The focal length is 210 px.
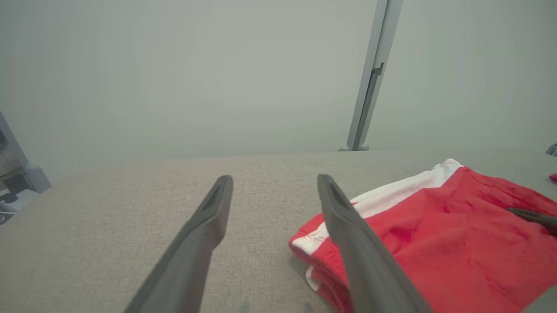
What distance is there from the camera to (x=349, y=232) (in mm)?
74

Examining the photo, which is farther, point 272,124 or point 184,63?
point 272,124

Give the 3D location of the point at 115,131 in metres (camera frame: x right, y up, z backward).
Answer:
(-0.453, 0.094, -0.587)

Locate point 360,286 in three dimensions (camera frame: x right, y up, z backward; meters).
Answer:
(0.025, -0.036, -0.062)

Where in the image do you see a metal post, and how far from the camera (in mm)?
[369,78], 643 mm

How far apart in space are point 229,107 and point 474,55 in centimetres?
78.7

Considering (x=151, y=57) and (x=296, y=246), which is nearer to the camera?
(x=296, y=246)

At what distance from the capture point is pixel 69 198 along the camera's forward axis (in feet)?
0.924

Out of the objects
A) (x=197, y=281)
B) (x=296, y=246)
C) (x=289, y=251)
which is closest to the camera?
(x=197, y=281)

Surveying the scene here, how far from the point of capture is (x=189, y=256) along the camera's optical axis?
0.211 ft

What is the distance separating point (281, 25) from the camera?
53.5cm

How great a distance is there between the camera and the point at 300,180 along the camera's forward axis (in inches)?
12.50

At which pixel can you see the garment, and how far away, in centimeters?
(435, 234), 19.6 centimeters

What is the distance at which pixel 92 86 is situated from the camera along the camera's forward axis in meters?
0.523

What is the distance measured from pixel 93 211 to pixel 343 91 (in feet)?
2.111

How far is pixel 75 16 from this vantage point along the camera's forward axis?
1.473 feet

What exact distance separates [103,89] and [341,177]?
61.9 cm

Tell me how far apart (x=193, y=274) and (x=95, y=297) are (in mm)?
181

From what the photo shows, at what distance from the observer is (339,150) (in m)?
0.740
